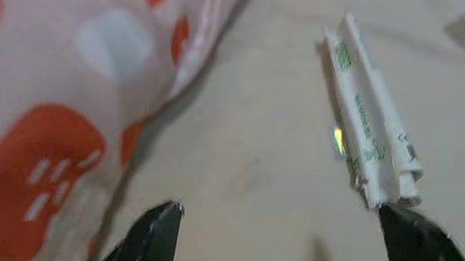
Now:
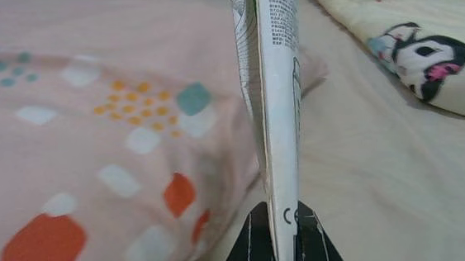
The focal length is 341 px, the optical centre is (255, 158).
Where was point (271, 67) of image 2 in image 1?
out of view
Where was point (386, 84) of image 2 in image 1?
out of view
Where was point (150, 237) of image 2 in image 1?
[113, 25]
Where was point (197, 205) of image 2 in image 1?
[172, 5]
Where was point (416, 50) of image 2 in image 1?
out of view
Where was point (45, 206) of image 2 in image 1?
out of view
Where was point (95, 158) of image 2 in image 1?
out of view
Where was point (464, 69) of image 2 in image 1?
out of view
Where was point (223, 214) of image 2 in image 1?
[206, 34]
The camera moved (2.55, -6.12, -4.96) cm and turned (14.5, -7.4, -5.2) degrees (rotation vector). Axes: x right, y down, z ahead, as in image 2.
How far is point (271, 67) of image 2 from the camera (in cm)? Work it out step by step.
Same point in image 1: out of view, so can't triangulate
Depth: about 9.3 cm
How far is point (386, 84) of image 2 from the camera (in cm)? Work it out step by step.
Same point in image 1: out of view, so can't triangulate
Depth: about 48.9 cm
